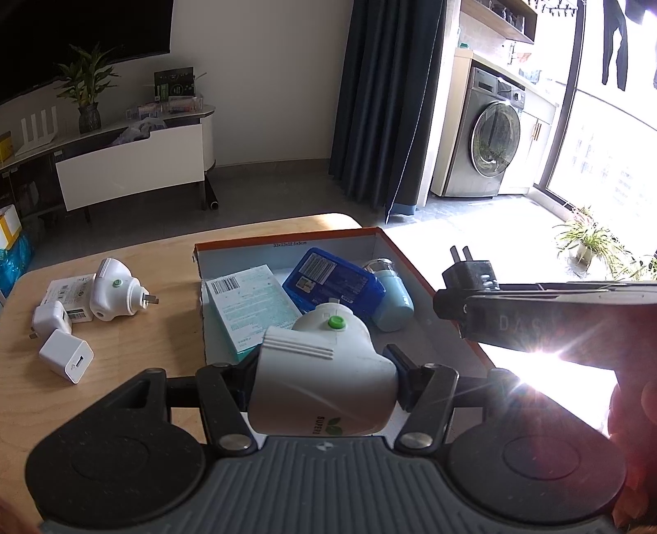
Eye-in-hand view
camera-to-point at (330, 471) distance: 5 centimeters.
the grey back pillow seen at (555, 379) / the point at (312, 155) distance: Can't see any grey back pillow.
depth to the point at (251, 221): 121 centimeters.
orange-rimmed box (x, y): (407, 266)
